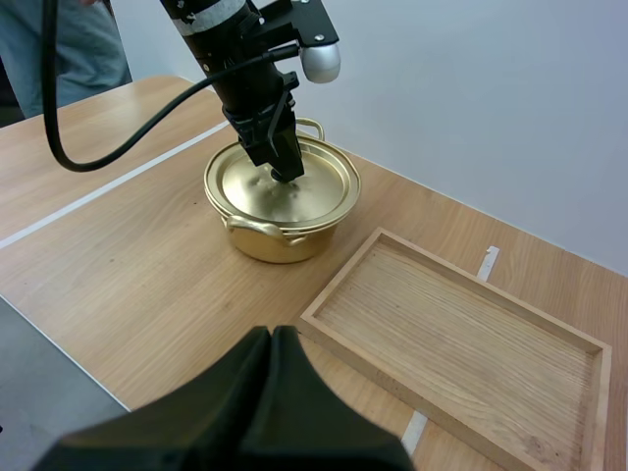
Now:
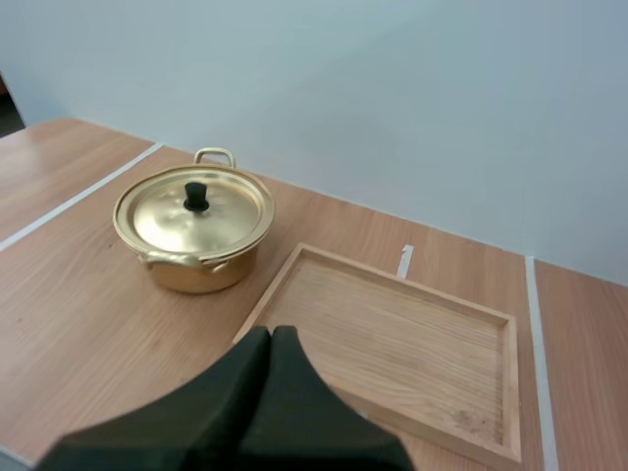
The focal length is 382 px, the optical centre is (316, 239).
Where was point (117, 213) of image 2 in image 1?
[208, 172]
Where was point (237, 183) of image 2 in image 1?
[326, 157]
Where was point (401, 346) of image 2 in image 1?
[473, 354]
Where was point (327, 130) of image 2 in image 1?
[424, 113]
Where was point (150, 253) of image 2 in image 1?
[234, 217]
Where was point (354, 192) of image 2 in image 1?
[442, 182]
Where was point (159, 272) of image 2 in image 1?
[238, 236]
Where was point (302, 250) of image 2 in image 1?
[381, 235]
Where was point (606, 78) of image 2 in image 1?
out of view
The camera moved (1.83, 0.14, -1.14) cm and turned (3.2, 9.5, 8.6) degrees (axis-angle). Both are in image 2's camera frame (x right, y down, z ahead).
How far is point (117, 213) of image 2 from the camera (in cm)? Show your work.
Same point in image 1: (208, 172)
Lens distortion: small
Corrected for the turn = (208, 172) rotated by (-3.2, -9.5, -8.6) degrees = (129, 213)
Disparity in x = 129 - 117 = 12 px
Pixels from centre = 129 - 316 = -187 px
Depth = (focal length * move right - pixels from centre * move ahead) / disparity = (382 * 1.83 - (-187) * (-1.14)) / 12 = (699.06 - 213.18) / 12 = 485.88 / 12 = 40.5 cm
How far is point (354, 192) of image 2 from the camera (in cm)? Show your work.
Same point in image 1: (442, 182)
Lens distortion: small
Corrected for the turn = (442, 182) rotated by (-3.2, -9.5, -8.6) degrees = (367, 193)
Disparity in x = 367 - 354 = 13 px
Pixels from centre = 367 - 316 = 51 px
Depth = (focal length * move right - pixels from centre * move ahead) / disparity = (382 * 1.83 - 51 * (-1.14)) / 13 = (699.06 - (-58.14)) / 13 = 757.2 / 13 = 58.2 cm
